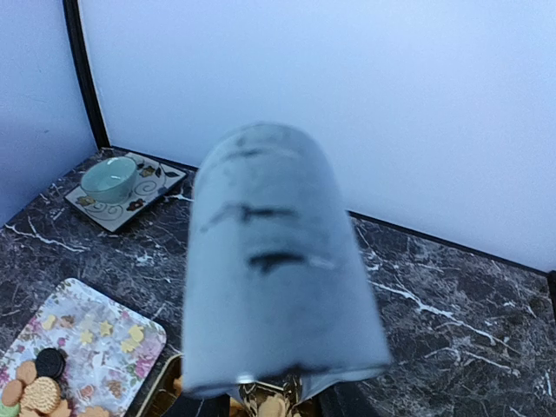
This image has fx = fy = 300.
Is the pixel column number of the cookie at (43, 393) lower than that of the image's centre column?
Answer: yes
For someone facing the lens head-on, which arm, right or left, would have to reach across their body to touch the flowered tray at (116, 378)?
Answer: left
